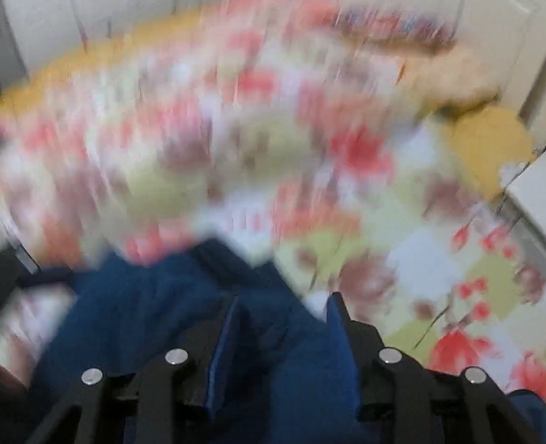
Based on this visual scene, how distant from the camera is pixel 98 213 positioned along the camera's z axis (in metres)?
0.233

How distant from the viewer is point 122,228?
0.772 ft

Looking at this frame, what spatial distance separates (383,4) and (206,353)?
1308mm

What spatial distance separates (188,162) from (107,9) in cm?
186.6

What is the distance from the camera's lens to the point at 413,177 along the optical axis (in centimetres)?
27.5

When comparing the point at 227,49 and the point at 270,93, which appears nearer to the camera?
the point at 270,93

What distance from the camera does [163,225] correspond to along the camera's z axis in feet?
0.796

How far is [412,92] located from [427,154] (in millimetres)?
367

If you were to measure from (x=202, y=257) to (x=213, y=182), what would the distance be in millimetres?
105

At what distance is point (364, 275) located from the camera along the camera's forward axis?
0.217 m

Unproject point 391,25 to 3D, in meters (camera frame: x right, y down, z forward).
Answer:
(0.301, -0.518, 0.589)

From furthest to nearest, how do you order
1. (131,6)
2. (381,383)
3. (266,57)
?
(131,6) → (266,57) → (381,383)

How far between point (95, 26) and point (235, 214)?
192.4cm

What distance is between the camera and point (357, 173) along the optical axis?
27.8cm

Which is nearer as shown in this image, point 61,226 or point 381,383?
point 381,383

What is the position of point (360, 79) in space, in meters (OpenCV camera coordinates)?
(0.102, -0.170, 0.306)

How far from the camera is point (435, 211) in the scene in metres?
0.249

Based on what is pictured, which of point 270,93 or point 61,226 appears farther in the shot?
point 270,93

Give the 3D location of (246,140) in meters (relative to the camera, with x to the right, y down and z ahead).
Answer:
(-0.025, -0.077, 0.268)

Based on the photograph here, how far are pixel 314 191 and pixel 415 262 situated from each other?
111 mm

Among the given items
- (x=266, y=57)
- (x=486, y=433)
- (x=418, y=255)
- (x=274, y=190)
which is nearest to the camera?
(x=486, y=433)

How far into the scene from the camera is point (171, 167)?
25.1 centimetres

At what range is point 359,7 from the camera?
72.6 cm
